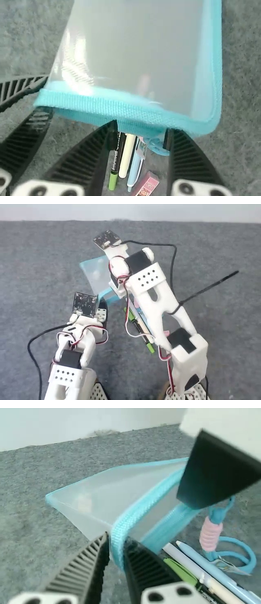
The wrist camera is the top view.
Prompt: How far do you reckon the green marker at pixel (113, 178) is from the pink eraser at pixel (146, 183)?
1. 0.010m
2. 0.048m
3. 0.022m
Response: 2.

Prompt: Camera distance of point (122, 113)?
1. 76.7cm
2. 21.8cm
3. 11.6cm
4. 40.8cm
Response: 3.

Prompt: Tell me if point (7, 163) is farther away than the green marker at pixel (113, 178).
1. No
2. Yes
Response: 1.

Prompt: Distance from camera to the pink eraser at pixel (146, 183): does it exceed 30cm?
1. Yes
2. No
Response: 2.

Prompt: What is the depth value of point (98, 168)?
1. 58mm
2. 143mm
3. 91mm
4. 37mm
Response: 3.

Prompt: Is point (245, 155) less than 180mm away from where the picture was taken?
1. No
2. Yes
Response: 1.

